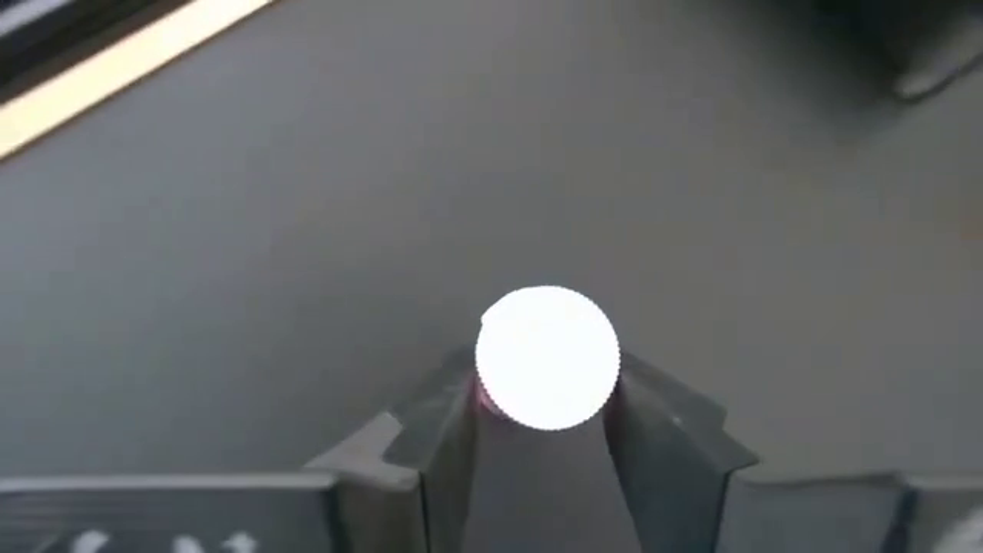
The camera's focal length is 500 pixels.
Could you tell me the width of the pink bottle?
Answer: 0.027m
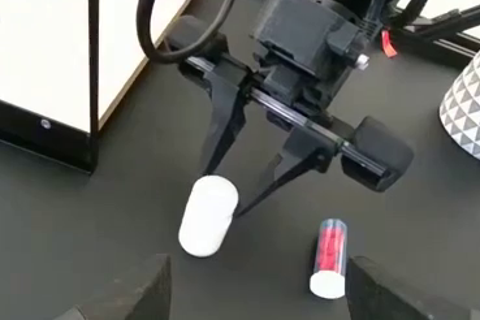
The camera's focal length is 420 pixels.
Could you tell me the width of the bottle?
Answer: 0.036m
